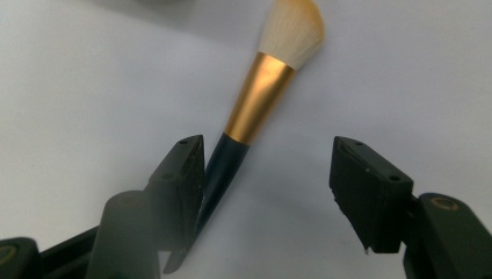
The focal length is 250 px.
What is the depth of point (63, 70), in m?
0.15
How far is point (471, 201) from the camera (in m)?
0.14
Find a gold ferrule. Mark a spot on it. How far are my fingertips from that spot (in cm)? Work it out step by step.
Where the fingertips would meet: at (265, 153), depth ≈ 11.2 cm
Gold ferrule: at (270, 74), depth ≈ 12.9 cm
Forward = object depth - fingertip depth = 12.9 - 11.2 = 1.7 cm
Right of the fingertips ≈ 0.4 cm
Down from the fingertips ≈ -3.9 cm
Distance = sqrt(forward^2 + right^2 + down^2) = sqrt(1.7^2 + 0.4^2 + (-3.9)^2) = 4.3 cm
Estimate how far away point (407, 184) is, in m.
0.07
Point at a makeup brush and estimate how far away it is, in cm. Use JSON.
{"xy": [292, 36], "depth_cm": 12.3}
